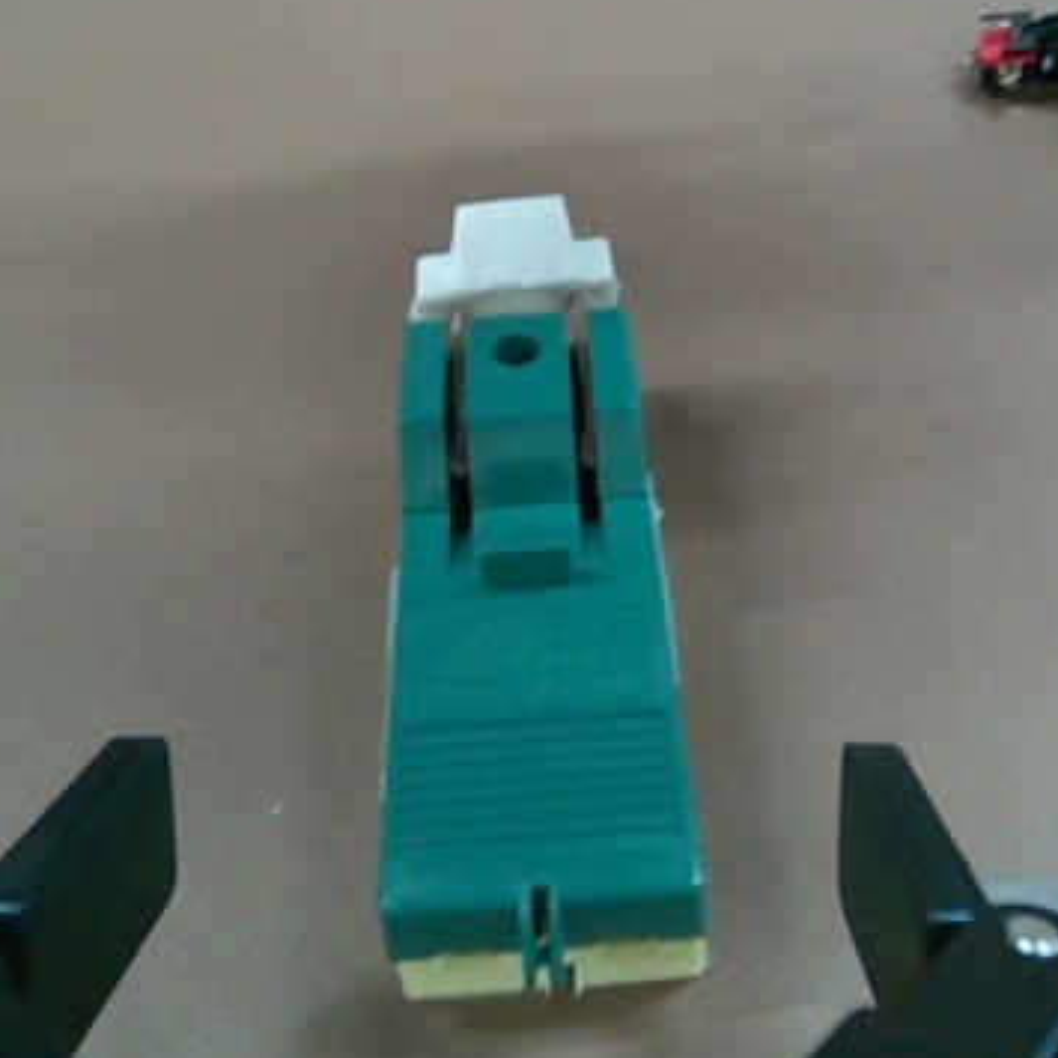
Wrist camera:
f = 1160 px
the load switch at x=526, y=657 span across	4 cm
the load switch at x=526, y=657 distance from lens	18 cm
